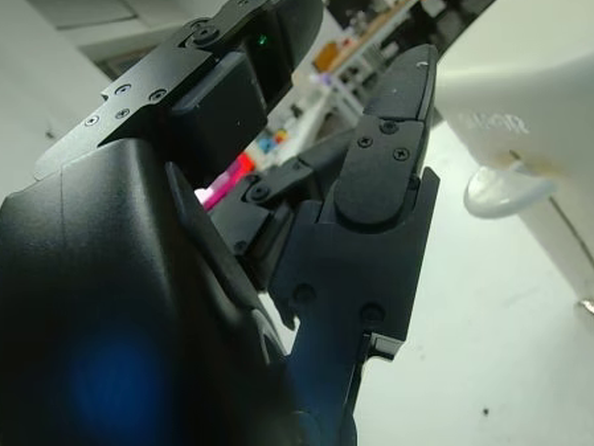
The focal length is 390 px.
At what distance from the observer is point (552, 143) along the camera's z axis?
124mm

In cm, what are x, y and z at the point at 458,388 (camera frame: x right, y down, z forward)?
(11.0, 11.3, 26.3)

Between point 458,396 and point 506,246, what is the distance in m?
0.14

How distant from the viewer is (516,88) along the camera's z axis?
120 mm

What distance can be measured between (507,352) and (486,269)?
87 millimetres

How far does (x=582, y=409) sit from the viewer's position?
20.2 cm

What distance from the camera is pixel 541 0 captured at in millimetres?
144

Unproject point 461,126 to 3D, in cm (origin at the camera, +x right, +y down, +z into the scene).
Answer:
(6.8, -4.0, 16.6)

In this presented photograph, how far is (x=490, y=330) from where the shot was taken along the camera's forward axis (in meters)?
0.28

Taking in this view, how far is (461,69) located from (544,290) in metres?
0.19

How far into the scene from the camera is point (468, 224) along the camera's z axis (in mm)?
393

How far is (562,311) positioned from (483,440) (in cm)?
9.6

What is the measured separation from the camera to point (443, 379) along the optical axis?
0.910ft

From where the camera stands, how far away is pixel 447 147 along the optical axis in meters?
0.57

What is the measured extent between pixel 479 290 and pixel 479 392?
0.09m

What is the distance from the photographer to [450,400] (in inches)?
10.26

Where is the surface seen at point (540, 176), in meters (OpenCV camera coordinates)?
(0.081, -0.015, 0.133)

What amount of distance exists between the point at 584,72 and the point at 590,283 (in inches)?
4.57
